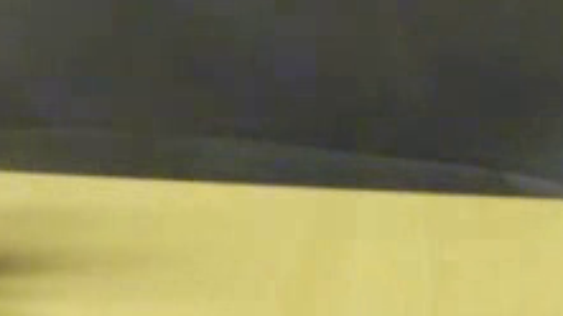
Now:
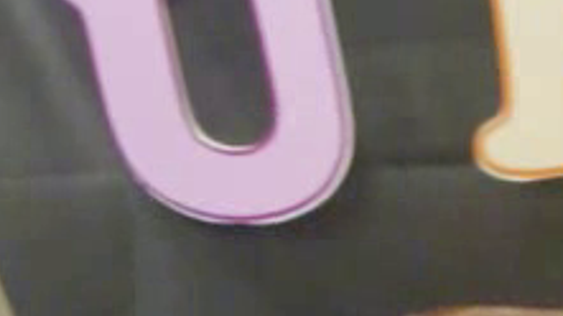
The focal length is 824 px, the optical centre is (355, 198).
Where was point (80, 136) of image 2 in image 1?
out of view
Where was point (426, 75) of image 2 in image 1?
out of view
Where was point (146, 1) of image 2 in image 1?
out of view
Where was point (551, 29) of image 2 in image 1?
out of view
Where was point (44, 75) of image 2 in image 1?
out of view
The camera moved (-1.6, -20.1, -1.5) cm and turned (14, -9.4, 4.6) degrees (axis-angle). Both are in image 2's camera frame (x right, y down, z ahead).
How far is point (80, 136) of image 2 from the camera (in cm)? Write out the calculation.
In image 1: out of view, so can't triangulate
Depth: about 73.7 cm
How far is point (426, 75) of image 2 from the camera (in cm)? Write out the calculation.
In image 1: out of view, so can't triangulate
Depth: about 62.4 cm
